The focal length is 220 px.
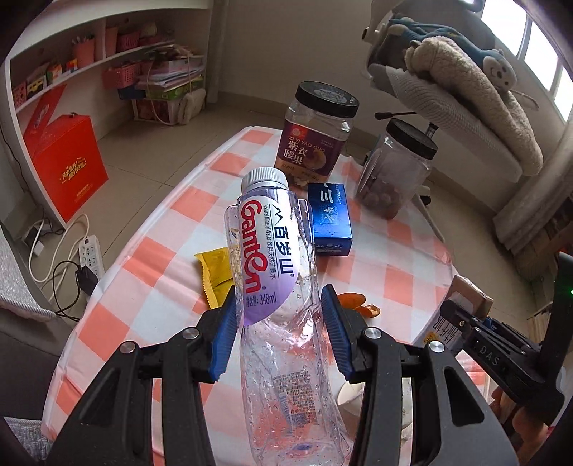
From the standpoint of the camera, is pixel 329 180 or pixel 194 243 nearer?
pixel 194 243

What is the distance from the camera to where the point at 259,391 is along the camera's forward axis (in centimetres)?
7.9

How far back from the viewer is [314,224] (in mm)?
276

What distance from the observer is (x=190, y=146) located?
852 mm

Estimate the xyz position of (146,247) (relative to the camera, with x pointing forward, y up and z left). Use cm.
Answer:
(25.4, -1.4, 18.0)

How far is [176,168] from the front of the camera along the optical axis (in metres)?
0.754

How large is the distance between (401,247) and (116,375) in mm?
394

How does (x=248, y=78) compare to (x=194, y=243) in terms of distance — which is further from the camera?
(x=248, y=78)

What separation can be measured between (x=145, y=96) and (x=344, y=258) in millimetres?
1179

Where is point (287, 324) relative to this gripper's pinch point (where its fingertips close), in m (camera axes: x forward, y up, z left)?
(-0.038, -0.004, -0.003)

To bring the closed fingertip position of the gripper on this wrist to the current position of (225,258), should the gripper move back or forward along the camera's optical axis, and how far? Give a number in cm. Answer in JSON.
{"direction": "forward", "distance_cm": 12.4}

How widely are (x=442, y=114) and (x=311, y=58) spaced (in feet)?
2.886

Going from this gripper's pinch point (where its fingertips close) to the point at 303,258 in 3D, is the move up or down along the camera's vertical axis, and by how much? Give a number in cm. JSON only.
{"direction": "up", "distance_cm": 2.5}

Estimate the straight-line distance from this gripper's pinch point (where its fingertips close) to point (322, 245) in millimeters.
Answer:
154

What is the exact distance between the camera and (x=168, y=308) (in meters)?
0.217

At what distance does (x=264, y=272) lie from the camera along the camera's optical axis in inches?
3.84

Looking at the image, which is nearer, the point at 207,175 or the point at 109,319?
the point at 109,319

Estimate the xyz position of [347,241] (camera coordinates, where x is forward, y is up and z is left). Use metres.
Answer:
(0.265, -0.005, -0.081)

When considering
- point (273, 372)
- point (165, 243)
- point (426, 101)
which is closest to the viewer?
point (273, 372)

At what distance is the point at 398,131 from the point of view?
27.2 centimetres

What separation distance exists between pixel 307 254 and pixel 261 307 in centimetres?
3.4

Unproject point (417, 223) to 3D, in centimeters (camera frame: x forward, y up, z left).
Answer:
(39.1, 2.8, -27.8)

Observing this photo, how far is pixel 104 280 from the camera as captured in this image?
0.212 metres

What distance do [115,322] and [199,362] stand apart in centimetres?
21.4

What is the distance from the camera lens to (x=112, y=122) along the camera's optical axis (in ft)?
2.764

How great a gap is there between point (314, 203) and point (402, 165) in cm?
15.7

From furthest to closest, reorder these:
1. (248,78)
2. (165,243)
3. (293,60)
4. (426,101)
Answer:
(248,78) → (293,60) → (426,101) → (165,243)
